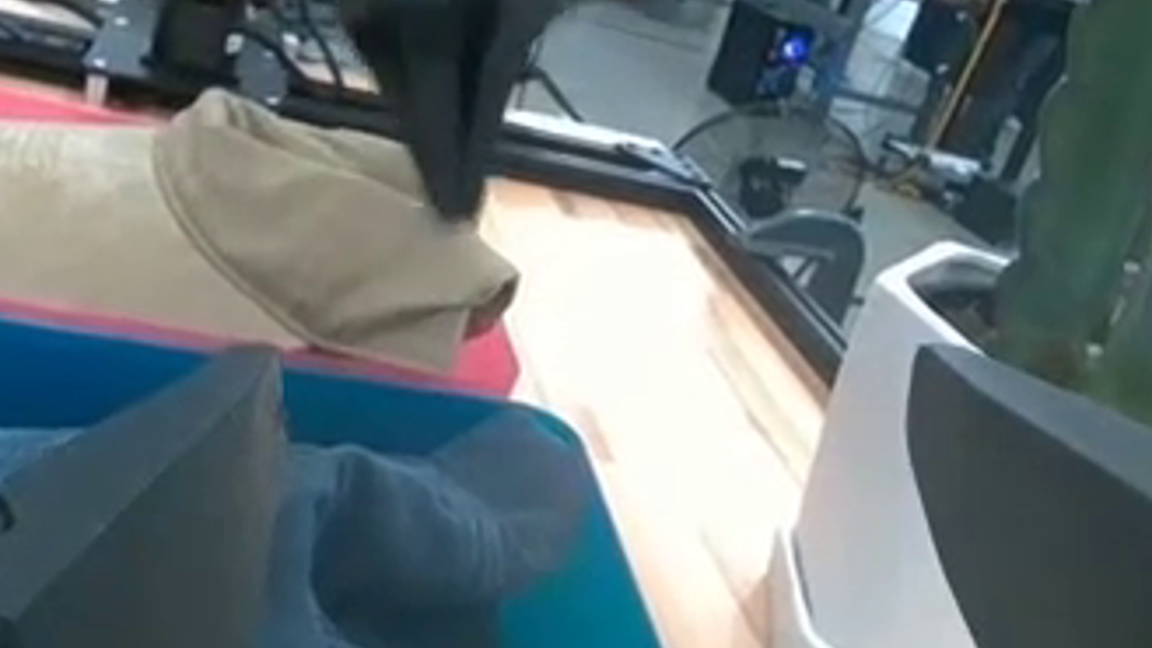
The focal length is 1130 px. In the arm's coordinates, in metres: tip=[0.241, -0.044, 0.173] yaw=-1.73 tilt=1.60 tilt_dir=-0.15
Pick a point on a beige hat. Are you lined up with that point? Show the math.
Beige hat: pixel (141, 229)
Going straight down, the gripper lands: below the image
Offset right in the image ≈ -0.105 m
Offset up in the image ≈ 0.261 m
Image right, in the arm's axes = (cos(yaw), sin(yaw)) = (cos(-1.73), sin(-1.73)) = (-0.159, -0.987)
Image up, in the arm's axes = (-sin(yaw), cos(yaw)) = (0.987, -0.159)
Move = offset right * image right + offset up * image up = -0.105 * (-0.159, -0.987) + 0.261 * (0.987, -0.159) = (0.274, 0.062) m
New position = tip + move = (0.241, -0.044) + (0.274, 0.062) = (0.515, 0.018) m
Distance to move = sqrt(0.274^2 + 0.062^2) = 0.281 m
Lined up (within 0.02 m)? 0.281 >= 0.02, so no
